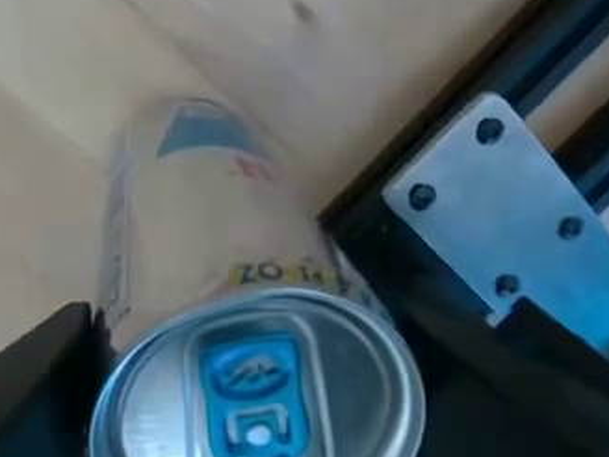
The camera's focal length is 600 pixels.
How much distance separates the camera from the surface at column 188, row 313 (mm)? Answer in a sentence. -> In camera coordinates, the surface at column 188, row 313 has a depth of 77 millimetres.
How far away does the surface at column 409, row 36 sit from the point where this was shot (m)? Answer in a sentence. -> The camera is separated from the surface at column 409, row 36 by 0.216 metres.
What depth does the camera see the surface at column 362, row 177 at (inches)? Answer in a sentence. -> The estimated depth of the surface at column 362, row 177 from the camera is 9.0 inches.
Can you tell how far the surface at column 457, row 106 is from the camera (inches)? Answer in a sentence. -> The surface at column 457, row 106 lies at roughly 8.5 inches from the camera.
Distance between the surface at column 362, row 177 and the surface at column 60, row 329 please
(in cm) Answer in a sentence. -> The surface at column 362, row 177 and the surface at column 60, row 329 sit about 15.8 centimetres from each other.
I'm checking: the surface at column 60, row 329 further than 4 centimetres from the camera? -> Yes.
